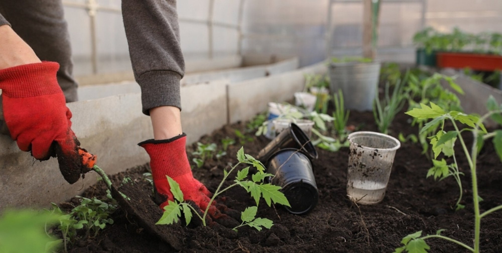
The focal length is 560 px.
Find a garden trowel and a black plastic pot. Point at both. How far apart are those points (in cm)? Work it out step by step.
Garden trowel: pixel (136, 204), depth: about 102.3 cm
Black plastic pot: pixel (294, 179), depth: about 117.9 cm
Offset in the image plane: about 30.5 cm
Depth offset = 117.9 - 102.3 = 15.6 cm
Total distance = sqrt(offset in the image plane^2 + depth offset^2) = sqrt(30.5^2 + 15.6^2) = 34.3 cm
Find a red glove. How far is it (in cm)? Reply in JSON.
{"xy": [175, 169], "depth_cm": 110.9}
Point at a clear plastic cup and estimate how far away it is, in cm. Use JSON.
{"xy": [370, 165], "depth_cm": 125.9}
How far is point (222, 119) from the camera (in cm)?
188.7
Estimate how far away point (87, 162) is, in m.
1.02
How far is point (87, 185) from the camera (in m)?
1.24
